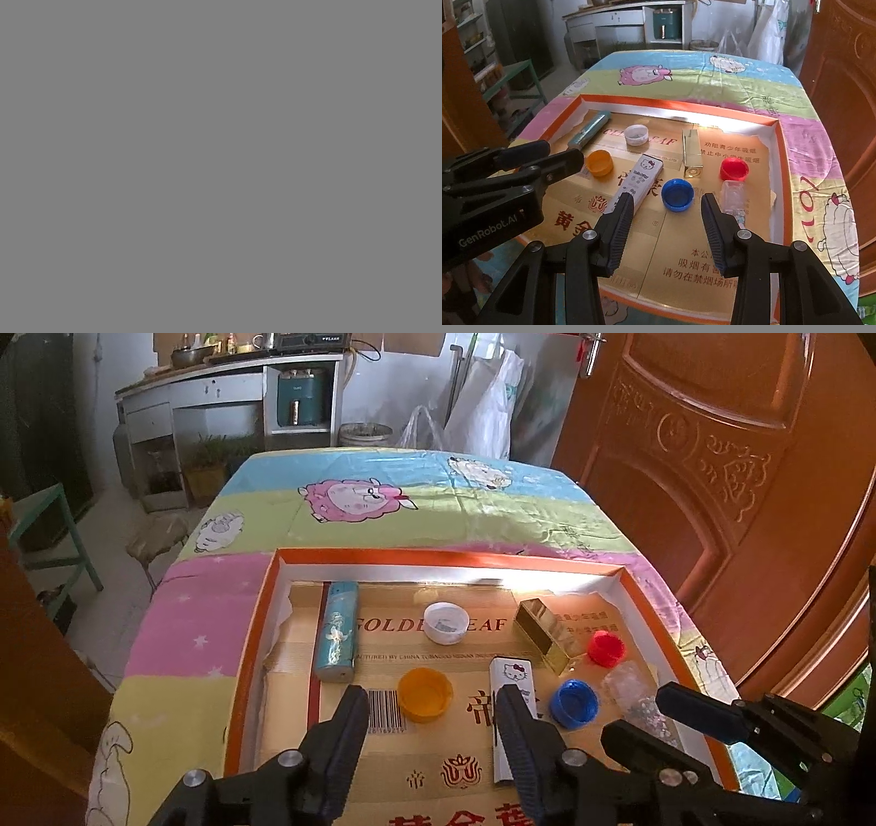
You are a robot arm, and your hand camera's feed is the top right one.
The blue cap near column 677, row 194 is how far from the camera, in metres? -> That's 0.18 m.
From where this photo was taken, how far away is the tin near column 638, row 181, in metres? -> About 0.18 m from the camera.
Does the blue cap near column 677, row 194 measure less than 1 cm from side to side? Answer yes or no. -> No
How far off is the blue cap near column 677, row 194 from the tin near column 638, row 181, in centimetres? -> Roughly 4 cm.
